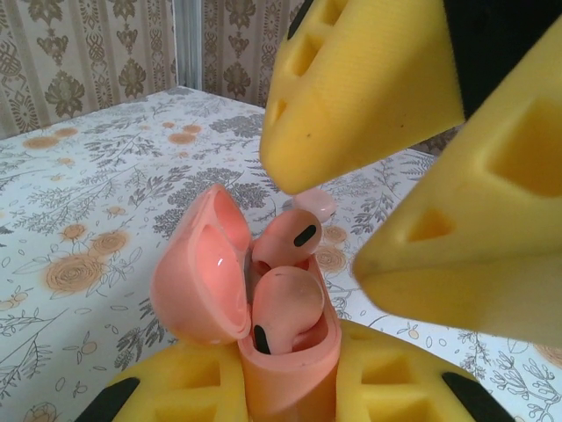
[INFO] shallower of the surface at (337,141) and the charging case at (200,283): The charging case at (200,283).
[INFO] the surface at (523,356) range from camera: 26.6 centimeters.
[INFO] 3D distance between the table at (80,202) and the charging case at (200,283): 36.2 centimeters.
